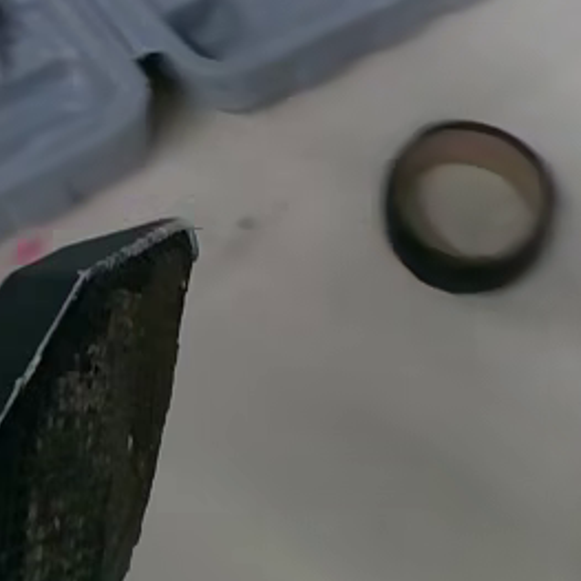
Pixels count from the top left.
Input: To centre the black tape roll in the next shot, should the wrist yaw left or right?
Output: right
Input: Stitching this image onto the right end of a panorama, would the black tape roll sit nearer the stitch line than the far edge?
Output: no
